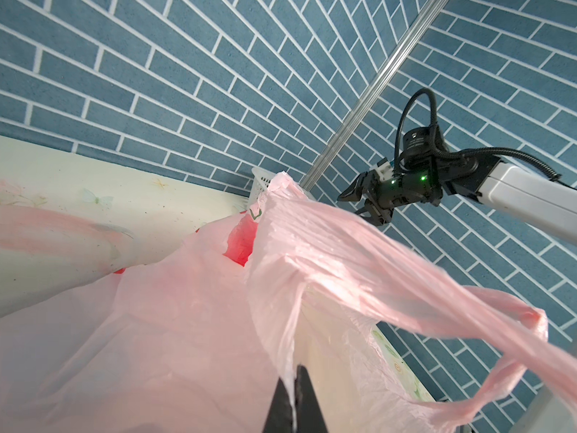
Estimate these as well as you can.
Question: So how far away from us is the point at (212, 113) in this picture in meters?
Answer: Close to 0.560 m.

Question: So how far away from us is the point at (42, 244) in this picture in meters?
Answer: Close to 0.289 m.

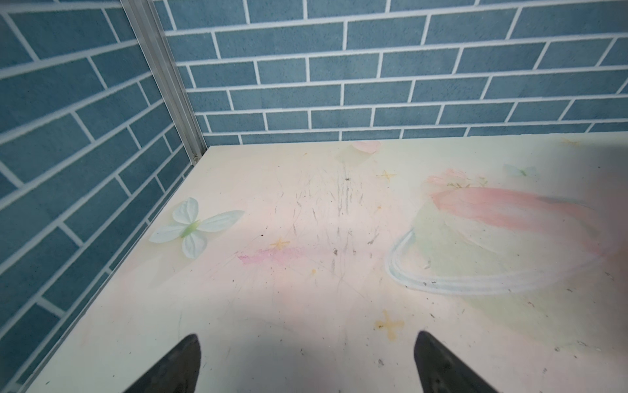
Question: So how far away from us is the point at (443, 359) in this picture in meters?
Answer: Close to 0.074 m.

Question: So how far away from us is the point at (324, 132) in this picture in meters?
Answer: Close to 0.453 m.

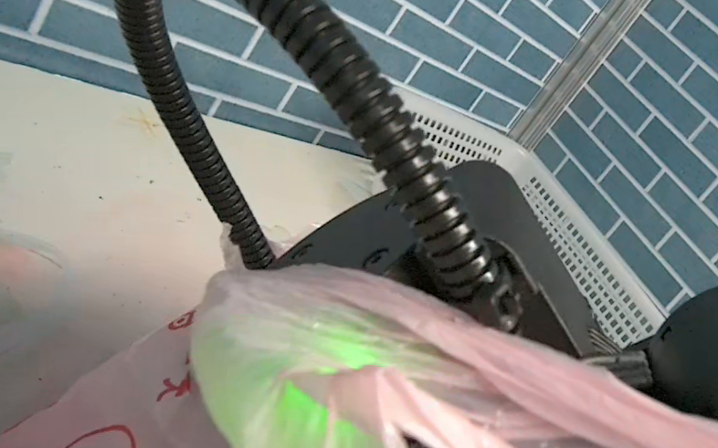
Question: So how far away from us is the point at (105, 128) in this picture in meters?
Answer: Close to 0.530 m.

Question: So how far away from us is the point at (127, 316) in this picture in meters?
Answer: Close to 0.408 m.

